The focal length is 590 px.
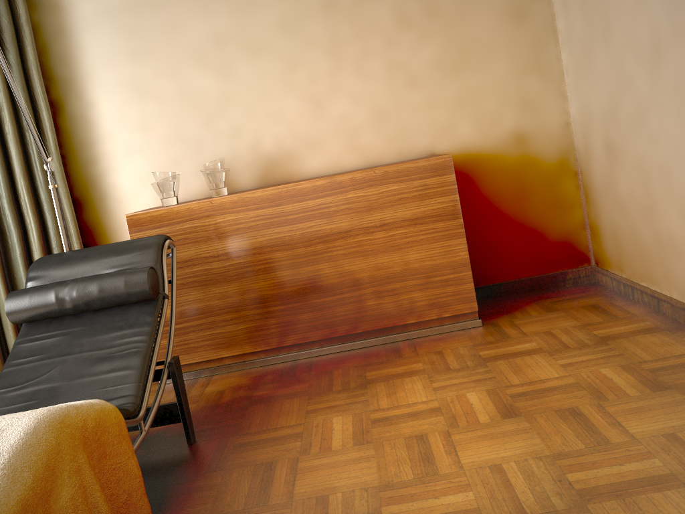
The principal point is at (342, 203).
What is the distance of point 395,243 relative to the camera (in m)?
2.99

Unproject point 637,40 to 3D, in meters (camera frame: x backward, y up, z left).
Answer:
(-2.53, 0.70, -1.26)

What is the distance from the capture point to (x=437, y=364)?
2.63 metres

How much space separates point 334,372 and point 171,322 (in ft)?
2.67

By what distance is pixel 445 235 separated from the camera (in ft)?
9.80

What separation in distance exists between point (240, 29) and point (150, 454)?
2227 mm

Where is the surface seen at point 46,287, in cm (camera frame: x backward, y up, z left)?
(-226, -32, 113)

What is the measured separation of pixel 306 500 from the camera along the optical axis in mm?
1751

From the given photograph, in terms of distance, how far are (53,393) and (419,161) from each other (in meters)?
1.88

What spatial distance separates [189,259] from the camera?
2.99 m

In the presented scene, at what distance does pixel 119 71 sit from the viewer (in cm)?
336

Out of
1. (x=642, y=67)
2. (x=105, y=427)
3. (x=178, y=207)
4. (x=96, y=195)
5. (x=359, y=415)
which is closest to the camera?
(x=105, y=427)

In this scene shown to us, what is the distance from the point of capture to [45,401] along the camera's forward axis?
1.99 meters

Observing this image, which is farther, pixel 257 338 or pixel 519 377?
pixel 257 338

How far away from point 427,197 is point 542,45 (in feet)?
3.86

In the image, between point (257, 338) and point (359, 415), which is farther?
point (257, 338)

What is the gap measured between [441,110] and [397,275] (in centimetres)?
101

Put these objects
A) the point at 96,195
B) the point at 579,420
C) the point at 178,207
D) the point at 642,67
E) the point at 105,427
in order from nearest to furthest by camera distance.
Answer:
the point at 105,427 < the point at 579,420 < the point at 642,67 < the point at 178,207 < the point at 96,195

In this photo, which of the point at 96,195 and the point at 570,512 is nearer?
the point at 570,512

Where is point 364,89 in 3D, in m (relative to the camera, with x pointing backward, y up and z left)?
(-3.37, 0.65, -0.12)

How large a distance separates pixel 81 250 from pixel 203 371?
95 centimetres

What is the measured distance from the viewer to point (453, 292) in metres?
3.01

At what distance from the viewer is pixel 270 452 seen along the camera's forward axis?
6.88 ft
